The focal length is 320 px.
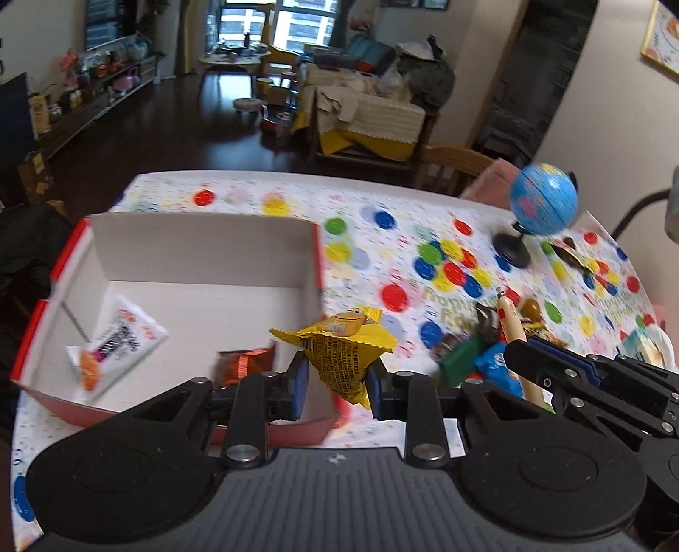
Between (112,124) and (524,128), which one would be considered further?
(524,128)

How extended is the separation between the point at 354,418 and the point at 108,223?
348 mm

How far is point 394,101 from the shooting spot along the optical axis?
176.3cm

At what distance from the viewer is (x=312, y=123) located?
6.072 ft

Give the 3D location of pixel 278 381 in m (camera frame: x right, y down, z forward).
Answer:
(-0.020, 0.034, 0.105)

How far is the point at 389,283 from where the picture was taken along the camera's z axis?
0.454m

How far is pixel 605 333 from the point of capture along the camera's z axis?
46.3 centimetres

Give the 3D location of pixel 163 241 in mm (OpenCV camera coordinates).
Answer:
(-199, -48, 326)

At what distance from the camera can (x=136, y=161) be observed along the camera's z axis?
182.4 cm

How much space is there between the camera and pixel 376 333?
144 millimetres

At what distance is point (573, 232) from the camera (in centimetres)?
69.9

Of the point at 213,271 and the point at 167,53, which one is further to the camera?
the point at 167,53

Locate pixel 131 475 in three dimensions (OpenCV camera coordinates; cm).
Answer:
(-4.0, 3.8, 4.4)

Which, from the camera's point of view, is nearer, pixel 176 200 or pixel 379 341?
pixel 379 341

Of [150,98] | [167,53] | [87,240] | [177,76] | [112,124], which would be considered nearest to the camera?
[87,240]

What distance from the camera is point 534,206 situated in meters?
0.461

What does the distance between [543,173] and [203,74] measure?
3420 mm

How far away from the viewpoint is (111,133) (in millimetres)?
2059

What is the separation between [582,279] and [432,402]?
2.476ft

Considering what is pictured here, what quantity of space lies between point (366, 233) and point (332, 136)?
1.637m

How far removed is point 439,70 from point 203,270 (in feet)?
6.701

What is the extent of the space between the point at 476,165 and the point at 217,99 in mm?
3025

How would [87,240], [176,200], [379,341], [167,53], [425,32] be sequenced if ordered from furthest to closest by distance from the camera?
[167,53]
[425,32]
[176,200]
[87,240]
[379,341]
